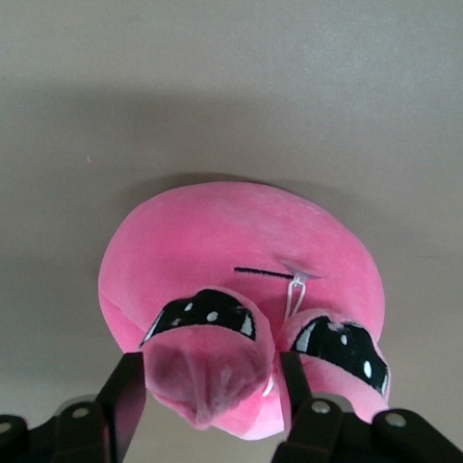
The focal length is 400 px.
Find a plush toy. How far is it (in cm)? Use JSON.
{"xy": [225, 275], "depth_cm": 20.4}
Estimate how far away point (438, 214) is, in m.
0.314
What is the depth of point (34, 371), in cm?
38.3
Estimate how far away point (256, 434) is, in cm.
21.3
